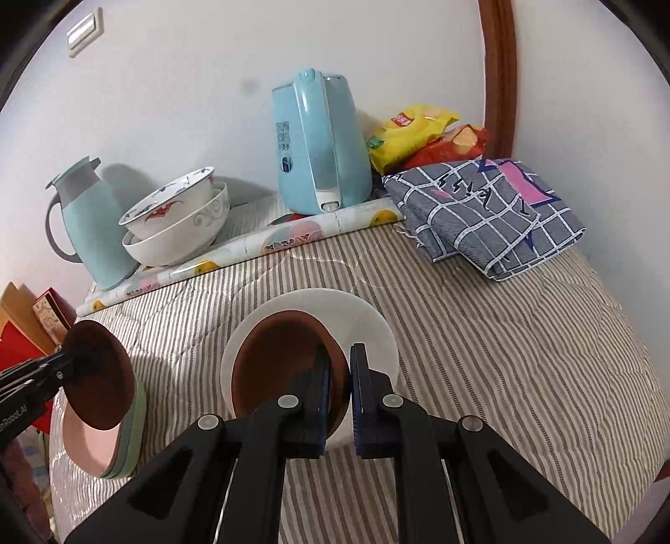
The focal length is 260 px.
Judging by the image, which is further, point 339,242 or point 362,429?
point 339,242

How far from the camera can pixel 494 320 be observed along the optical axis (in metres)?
0.225

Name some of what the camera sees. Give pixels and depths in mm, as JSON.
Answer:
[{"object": "white bowl", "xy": [369, 330], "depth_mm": 183}]

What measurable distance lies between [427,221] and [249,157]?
0.338m

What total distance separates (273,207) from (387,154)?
0.212 m

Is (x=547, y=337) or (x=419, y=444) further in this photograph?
(x=547, y=337)

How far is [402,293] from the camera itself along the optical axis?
0.263 meters

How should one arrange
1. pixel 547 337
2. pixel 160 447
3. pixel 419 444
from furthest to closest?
pixel 547 337, pixel 160 447, pixel 419 444

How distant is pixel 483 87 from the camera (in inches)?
15.18

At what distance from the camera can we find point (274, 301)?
199 millimetres

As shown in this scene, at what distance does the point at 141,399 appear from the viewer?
0.598ft

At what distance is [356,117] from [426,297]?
264 millimetres

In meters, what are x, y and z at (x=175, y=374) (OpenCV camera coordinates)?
(-0.178, 0.096, 0.225)

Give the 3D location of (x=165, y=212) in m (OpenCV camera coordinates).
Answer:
(-0.227, -0.095, 0.270)

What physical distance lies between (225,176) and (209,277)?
0.218 meters

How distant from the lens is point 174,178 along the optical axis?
383 millimetres

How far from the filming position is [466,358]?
0.203 meters

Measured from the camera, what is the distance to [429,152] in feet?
1.168
